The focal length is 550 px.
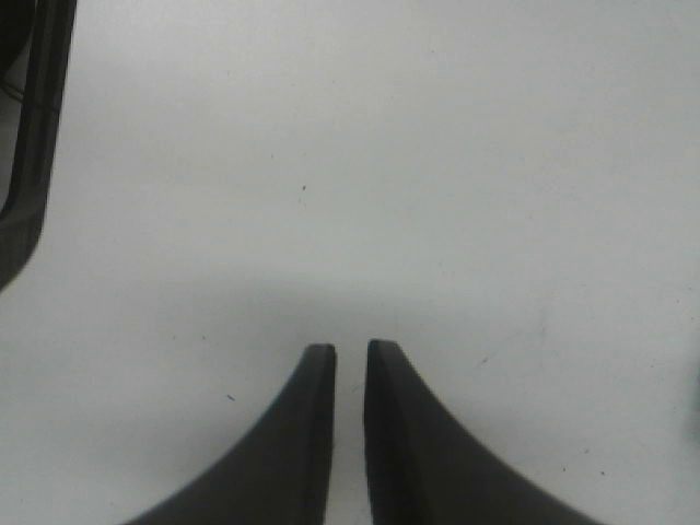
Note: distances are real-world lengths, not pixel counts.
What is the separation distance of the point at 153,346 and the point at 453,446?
0.189 m

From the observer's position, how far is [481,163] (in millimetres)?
251

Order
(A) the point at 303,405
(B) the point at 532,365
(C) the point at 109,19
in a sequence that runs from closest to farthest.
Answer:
(A) the point at 303,405
(C) the point at 109,19
(B) the point at 532,365

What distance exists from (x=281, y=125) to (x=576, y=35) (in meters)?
0.140

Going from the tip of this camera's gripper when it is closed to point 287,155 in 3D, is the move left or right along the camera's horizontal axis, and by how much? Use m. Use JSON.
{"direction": "left", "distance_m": 0.027}

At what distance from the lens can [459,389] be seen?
0.264 metres

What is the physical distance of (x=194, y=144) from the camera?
229 mm

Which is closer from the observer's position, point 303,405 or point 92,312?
point 303,405

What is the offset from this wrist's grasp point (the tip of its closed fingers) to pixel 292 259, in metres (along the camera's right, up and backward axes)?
(-0.026, 0.023, -0.122)

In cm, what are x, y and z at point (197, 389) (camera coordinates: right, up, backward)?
(-6.7, -6.6, -24.3)

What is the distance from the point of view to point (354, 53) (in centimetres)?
23.5

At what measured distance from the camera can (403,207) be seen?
0.812ft

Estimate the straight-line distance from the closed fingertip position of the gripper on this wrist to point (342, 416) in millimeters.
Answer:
145

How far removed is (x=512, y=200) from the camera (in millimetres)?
256

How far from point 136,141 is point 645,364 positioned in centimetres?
26.4

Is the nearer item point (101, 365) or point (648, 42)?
point (101, 365)

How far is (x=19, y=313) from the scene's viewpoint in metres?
0.227

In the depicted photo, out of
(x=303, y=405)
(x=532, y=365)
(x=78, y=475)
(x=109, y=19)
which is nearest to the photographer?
(x=303, y=405)

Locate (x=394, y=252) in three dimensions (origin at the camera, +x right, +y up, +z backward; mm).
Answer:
(20, -5, -250)

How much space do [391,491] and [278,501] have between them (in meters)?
0.028

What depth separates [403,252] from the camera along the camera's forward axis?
0.250 metres

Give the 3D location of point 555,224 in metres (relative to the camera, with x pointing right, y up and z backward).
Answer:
(0.098, 0.008, -0.261)

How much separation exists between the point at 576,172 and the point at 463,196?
57mm

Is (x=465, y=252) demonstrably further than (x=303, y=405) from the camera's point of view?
Yes

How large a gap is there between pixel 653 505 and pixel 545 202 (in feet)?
0.577

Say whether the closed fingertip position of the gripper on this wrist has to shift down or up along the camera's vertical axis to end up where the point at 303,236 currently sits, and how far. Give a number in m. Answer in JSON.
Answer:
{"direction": "up", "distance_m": 0.033}

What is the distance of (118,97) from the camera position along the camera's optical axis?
0.731ft
